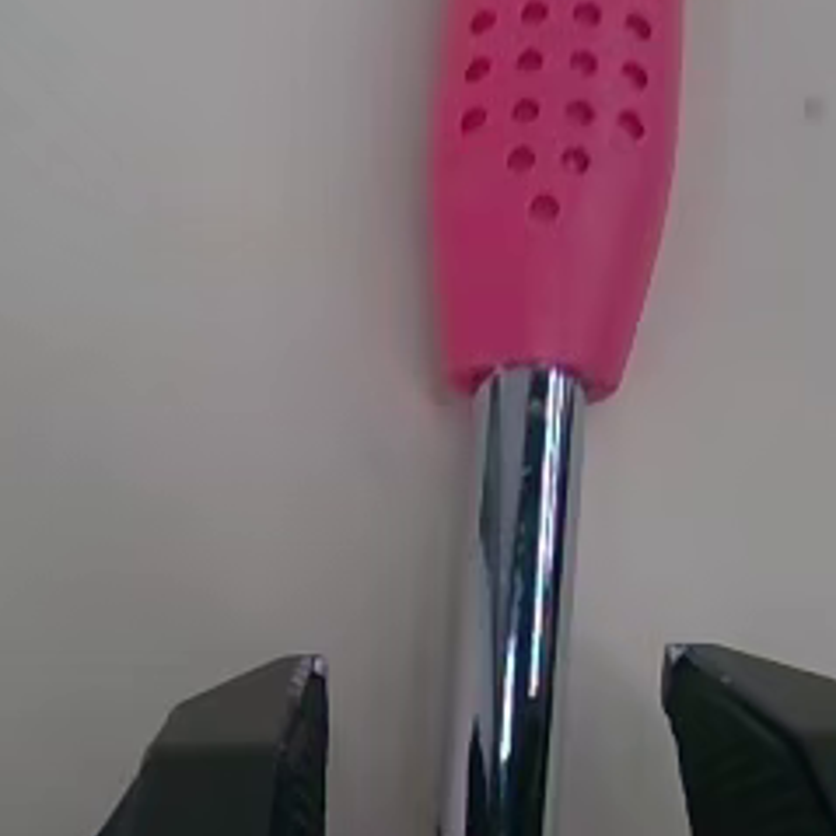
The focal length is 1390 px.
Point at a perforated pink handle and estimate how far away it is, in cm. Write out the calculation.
Pixel: (561, 50)
Opposite edges: (446, 53), (680, 66)
Size in pixels = sqrt((680 - 446)**2 + (66 - 53)**2) = 234 px
True size ~ 2.0 cm
Depth = focal length * true size / size in pixels = 1390 * 2.0 / 234 = 11.9 cm
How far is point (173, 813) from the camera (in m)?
0.071
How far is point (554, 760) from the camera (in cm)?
10.2
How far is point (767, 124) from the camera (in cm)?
12.6
